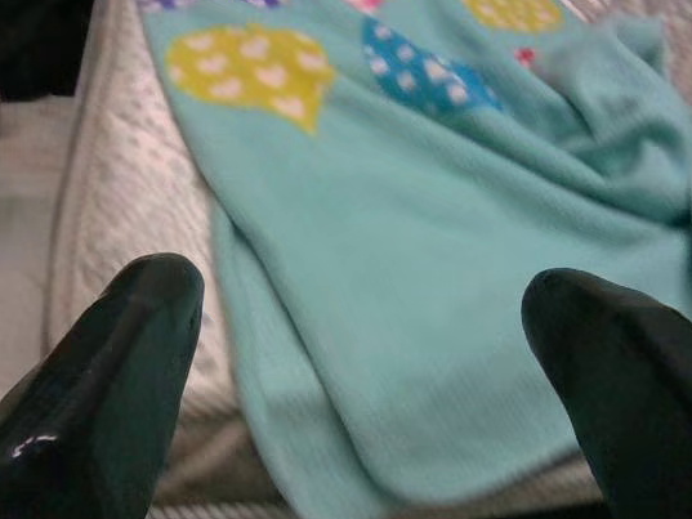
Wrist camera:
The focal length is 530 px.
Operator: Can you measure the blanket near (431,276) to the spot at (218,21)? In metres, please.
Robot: 0.265 meters
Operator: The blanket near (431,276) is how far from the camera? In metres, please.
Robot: 0.260 meters
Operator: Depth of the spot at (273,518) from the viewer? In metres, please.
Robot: 0.255 meters
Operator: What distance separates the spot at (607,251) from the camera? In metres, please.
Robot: 0.293 meters
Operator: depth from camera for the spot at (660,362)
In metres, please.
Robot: 0.068 meters
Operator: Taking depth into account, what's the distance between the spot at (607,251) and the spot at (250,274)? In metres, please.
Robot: 0.197 meters
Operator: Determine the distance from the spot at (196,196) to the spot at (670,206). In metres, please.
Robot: 0.270 meters
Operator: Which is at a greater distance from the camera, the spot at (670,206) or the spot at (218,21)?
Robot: The spot at (218,21)
